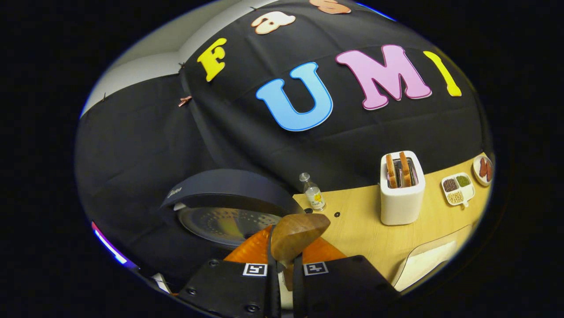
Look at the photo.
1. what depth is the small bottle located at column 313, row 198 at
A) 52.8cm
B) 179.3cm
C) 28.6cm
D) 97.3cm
A) 52.8cm
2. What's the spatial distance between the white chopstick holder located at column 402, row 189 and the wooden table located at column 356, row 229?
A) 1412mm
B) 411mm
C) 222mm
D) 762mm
C) 222mm
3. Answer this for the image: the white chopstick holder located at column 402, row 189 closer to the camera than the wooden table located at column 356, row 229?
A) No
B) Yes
B) Yes
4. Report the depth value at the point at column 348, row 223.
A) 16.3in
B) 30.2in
A) 16.3in
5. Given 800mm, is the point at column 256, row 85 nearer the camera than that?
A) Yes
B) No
A) Yes
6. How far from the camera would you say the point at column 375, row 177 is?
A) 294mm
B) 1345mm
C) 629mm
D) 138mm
C) 629mm
